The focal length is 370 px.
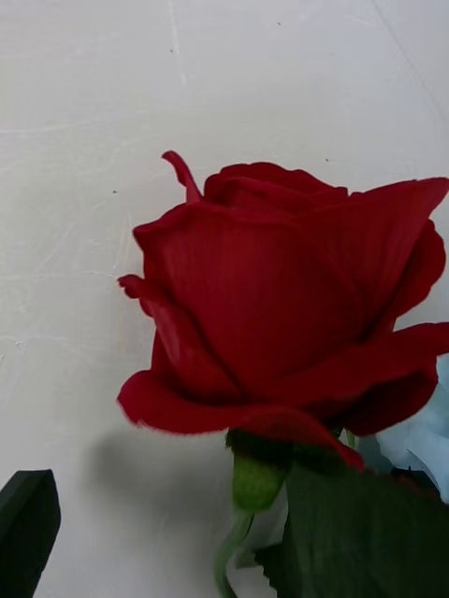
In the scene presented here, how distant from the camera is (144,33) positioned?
0.117 meters

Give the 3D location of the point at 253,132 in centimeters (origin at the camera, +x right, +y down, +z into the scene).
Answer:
(1.0, -5.6, 12.3)

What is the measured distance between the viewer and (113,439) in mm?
126

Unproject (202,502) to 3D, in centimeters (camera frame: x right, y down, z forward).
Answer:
(-0.7, 7.4, 13.2)

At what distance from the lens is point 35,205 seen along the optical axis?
0.385ft

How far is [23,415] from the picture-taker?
4.81 inches

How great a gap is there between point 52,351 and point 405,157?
140mm

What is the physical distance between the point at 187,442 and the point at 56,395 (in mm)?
48

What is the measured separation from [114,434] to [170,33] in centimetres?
13.5

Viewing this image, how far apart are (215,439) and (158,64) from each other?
0.128m

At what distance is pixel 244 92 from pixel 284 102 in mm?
14

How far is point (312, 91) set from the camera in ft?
0.408

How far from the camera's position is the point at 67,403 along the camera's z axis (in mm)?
123

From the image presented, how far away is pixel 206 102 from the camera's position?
0.121 m

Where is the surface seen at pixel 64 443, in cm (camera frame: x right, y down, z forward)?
(-5.4, 4.9, 12.4)

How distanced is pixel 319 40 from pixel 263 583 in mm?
196

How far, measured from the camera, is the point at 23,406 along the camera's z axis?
12.2 cm

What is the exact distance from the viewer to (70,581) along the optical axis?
0.128 m
